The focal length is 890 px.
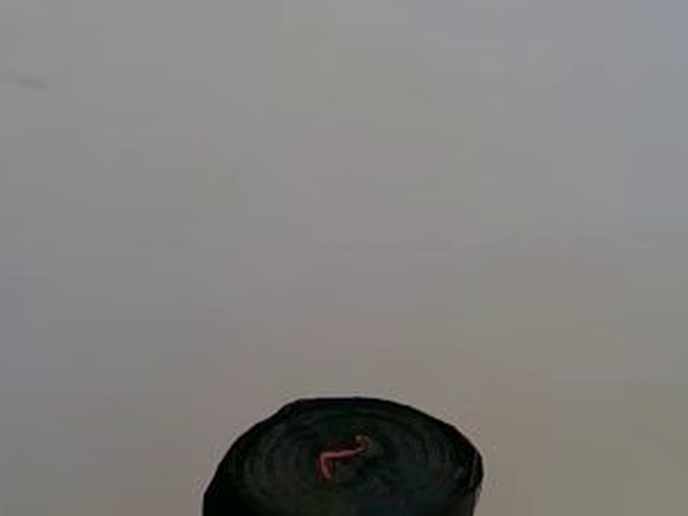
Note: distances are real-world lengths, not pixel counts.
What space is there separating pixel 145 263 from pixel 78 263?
0.140 ft

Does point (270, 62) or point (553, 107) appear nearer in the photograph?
point (553, 107)

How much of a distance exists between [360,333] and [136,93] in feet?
0.559

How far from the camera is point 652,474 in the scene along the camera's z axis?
1.373 ft

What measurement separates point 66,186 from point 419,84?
20.3cm

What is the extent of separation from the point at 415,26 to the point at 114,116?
16.6cm

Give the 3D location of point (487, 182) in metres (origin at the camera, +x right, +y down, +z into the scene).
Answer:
(0.067, -0.035, 0.420)

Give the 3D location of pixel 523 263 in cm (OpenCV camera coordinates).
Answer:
(8.4, 0.3, 42.1)

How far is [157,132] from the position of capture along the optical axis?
0.467 m

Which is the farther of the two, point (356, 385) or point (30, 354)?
point (30, 354)

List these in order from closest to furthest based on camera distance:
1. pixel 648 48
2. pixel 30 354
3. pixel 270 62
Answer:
pixel 648 48
pixel 270 62
pixel 30 354

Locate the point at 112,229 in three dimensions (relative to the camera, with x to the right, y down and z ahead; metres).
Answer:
(-0.126, -0.015, 0.484)

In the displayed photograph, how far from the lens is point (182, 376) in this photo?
1.597ft

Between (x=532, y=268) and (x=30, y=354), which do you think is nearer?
(x=532, y=268)

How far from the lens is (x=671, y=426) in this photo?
0.413 meters

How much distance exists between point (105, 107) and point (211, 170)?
0.069 meters

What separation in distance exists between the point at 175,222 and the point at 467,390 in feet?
0.574

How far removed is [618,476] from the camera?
0.424 metres

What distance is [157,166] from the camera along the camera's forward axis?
1.544 feet

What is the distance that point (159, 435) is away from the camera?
49.8cm

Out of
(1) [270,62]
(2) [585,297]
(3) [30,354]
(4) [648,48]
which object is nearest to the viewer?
(4) [648,48]

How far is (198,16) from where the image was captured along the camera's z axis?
45.0 cm

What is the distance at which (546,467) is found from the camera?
434mm
